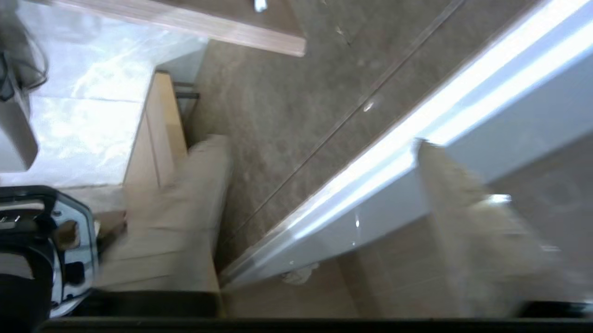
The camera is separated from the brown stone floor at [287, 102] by 57 cm.
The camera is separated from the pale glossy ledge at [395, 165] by 44 cm.
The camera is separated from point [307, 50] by 51 cm.
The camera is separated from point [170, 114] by 81 cm.
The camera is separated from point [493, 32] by 29 cm.
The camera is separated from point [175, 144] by 78 cm.
